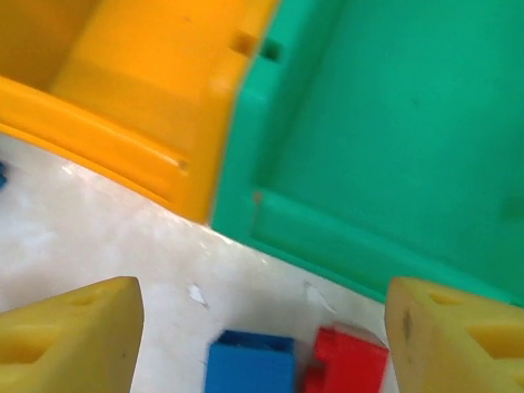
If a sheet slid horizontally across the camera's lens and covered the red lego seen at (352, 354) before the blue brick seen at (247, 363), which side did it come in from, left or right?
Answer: Right
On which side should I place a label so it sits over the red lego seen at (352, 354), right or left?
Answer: Right
